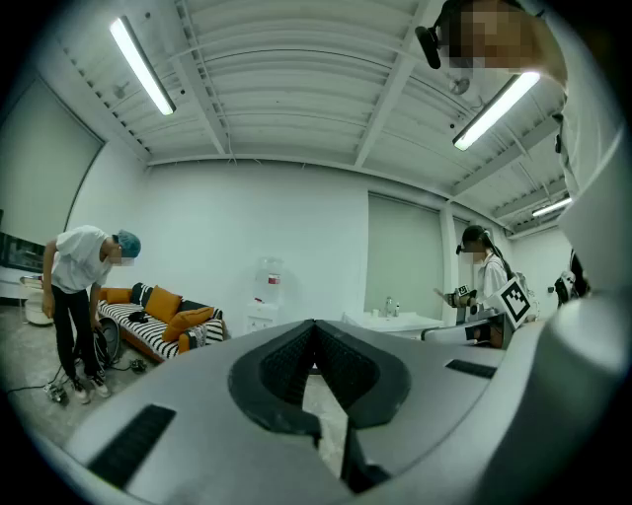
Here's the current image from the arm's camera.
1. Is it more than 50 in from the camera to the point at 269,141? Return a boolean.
True
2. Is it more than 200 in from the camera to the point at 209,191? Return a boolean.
False
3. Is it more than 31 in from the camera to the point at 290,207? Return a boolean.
True
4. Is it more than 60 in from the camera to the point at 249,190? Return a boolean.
True
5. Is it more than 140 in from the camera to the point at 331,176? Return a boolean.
False
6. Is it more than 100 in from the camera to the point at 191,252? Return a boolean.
False
